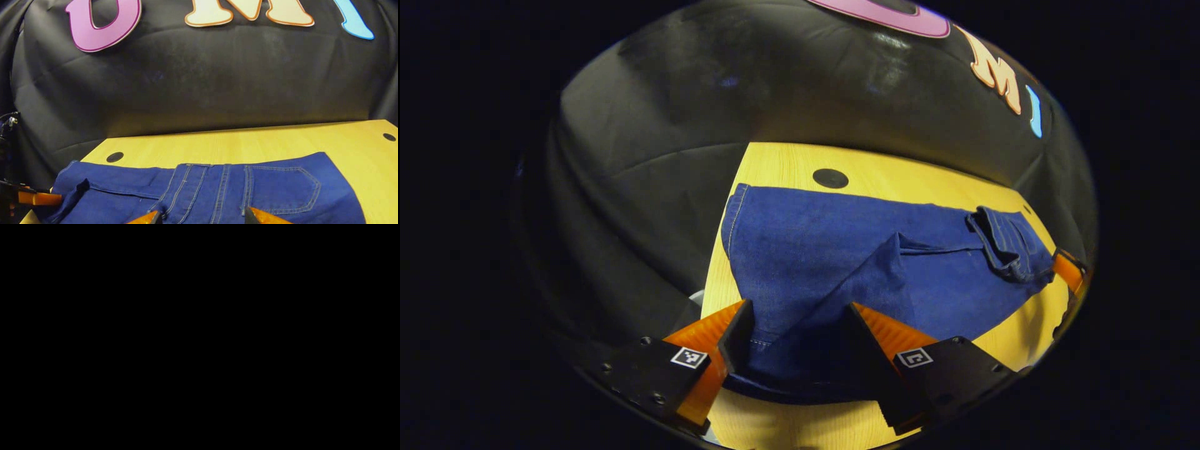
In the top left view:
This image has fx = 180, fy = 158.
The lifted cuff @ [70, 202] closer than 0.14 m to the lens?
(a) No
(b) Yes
(a) No
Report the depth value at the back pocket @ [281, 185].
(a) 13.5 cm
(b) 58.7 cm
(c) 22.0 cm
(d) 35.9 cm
(c) 22.0 cm
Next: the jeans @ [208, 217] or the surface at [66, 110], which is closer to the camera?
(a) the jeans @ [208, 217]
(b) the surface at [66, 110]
(a) the jeans @ [208, 217]
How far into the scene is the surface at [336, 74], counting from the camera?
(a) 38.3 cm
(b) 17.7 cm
(a) 38.3 cm
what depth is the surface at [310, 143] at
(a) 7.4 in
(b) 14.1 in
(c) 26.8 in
(b) 14.1 in
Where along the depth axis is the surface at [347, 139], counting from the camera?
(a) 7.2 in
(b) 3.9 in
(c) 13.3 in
(c) 13.3 in
